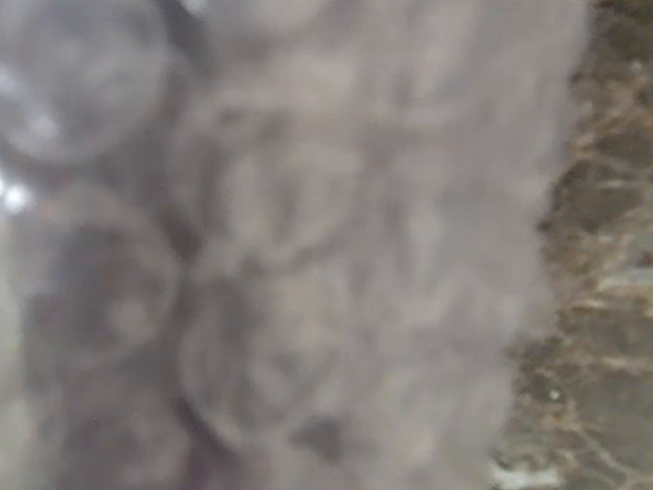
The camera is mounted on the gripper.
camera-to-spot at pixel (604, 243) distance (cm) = 10
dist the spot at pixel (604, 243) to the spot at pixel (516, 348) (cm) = 2
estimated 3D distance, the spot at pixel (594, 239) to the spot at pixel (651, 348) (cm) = 2
